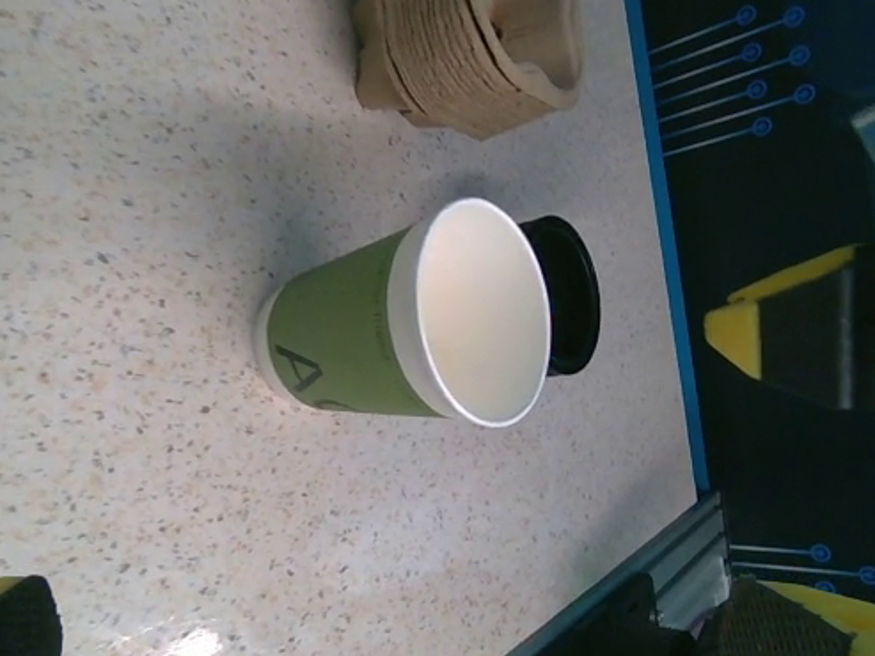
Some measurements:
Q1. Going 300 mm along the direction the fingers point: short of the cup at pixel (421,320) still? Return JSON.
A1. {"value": false}

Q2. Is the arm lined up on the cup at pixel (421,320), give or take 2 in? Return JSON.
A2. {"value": true}

